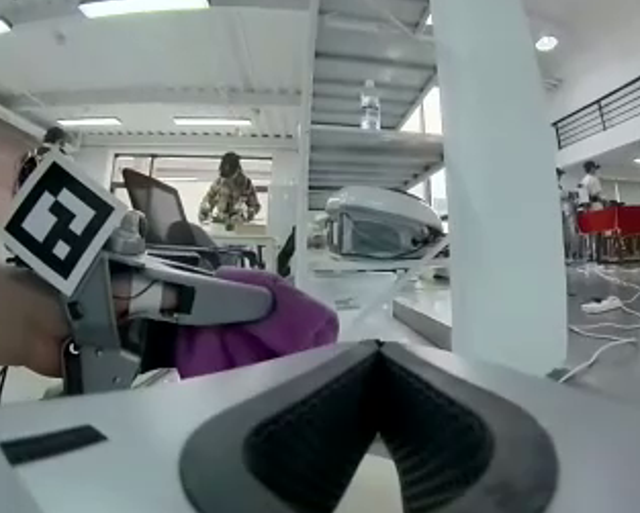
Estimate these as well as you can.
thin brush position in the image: Not in this picture
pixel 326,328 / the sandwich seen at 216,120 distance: Sandwich not visible
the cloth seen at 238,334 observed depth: 9.9 in
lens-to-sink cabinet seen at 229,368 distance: Not in view
